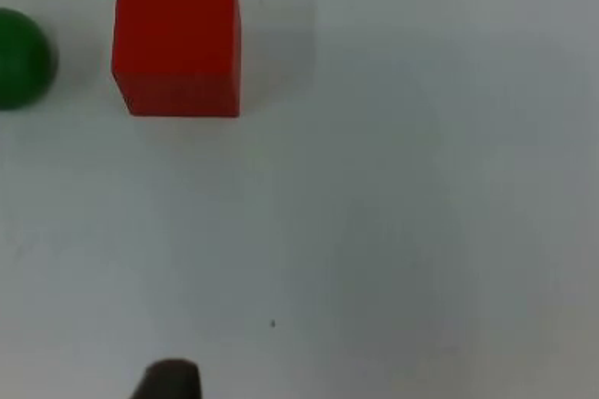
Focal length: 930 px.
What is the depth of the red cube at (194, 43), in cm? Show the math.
Actual span ≈ 4.9 cm
Edges: (114, 43), (238, 43)
Span in the image = 238 − 114 = 124 px
Distance from the camera = focal length × actual span ÷ span in the image = 930 × 4.9 ÷ 124 = 36.8 cm
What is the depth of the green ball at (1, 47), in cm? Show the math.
Actual span ≈ 4.3 cm
Edges: (1, 8), (1, 109)
Span in the image = 109 − 8 = 101 px
Distance from the camera = focal length × actual span ÷ span in the image = 930 × 4.3 ÷ 101 = 39.6 cm
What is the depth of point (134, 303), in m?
0.387
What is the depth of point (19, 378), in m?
0.379
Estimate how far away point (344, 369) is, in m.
0.374
